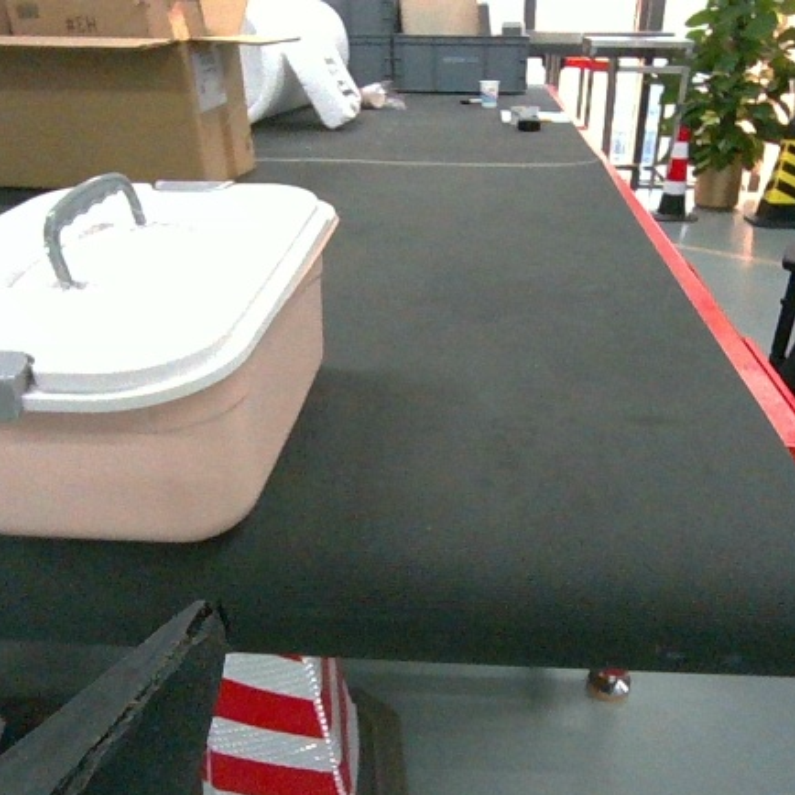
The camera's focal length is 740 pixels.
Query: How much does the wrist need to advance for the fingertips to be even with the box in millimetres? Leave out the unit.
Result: 279
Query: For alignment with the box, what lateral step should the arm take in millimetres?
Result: 196 to the left
